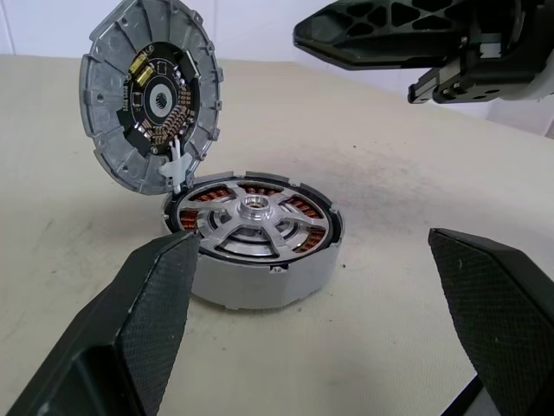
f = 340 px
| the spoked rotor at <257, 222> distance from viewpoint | 17.6 centimeters |
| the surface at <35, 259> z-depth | 17.1 centimeters |
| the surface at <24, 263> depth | 16.8 centimeters |
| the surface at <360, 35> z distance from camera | 13.8 centimeters |
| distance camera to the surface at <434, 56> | 14.7 centimeters |
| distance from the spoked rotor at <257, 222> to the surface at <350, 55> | 8.8 centimeters |
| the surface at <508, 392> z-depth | 7.0 centimeters |
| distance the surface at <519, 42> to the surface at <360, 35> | 6.1 centimeters |
